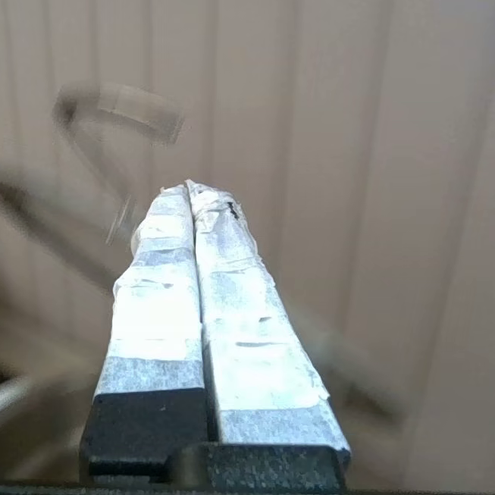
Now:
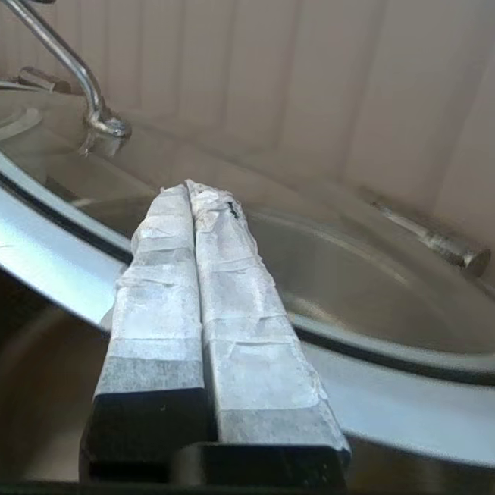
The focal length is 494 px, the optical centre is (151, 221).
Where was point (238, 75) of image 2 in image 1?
[115, 251]
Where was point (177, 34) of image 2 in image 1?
[59, 219]
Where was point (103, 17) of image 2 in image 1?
out of view
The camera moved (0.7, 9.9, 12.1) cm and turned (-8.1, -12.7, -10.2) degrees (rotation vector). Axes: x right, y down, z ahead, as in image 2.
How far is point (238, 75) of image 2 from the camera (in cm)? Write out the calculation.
In image 1: (115, 251)
Lens distortion: small
With the camera's turn undone = (115, 251) rotated by (8.1, 12.7, 10.2) degrees = (226, 184)
Shift in y = 184 - 75 = 109 px
Pixels from centre = 184 - 221 = -37 px
Depth = (focal length * move down - pixels from centre * move ahead) / shift = (494 * 9.9 - (-37) * 12.1) / 109 = (4890.6 - (-447.7)) / 109 = 5338.3 / 109 = 49.0 cm
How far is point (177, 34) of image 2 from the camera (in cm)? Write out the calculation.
In image 1: (59, 219)
Lens distortion: small
With the camera's turn undone = (59, 219) rotated by (8.1, 12.7, 10.2) degrees = (177, 143)
Shift in y = 143 - 34 = 109 px
Pixels from centre = 143 - 221 = -78 px
Depth = (focal length * move down - pixels from centre * move ahead) / shift = (494 * 9.9 - (-78) * 12.1) / 109 = (4890.6 - (-943.8)) / 109 = 5834.4 / 109 = 53.5 cm
